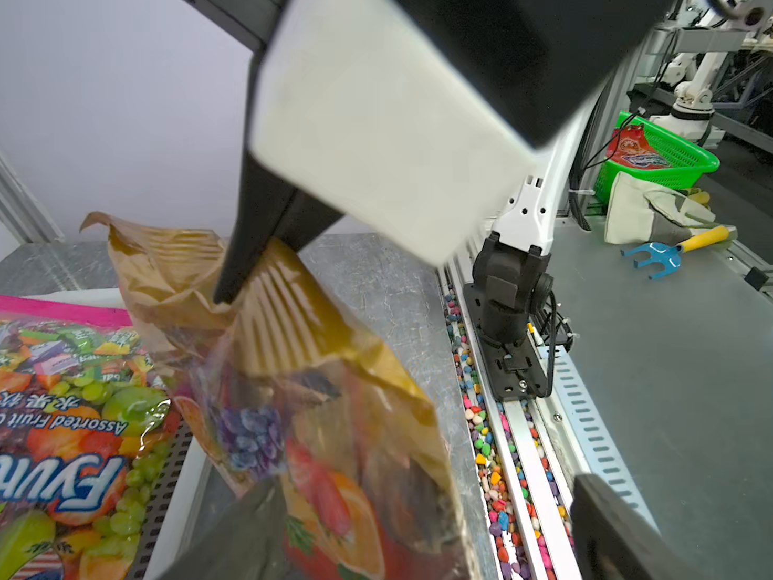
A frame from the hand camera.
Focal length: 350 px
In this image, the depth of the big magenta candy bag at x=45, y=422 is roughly 265 millimetres.
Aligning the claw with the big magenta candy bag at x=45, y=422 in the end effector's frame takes 283 millimetres to the left and 114 millimetres down.
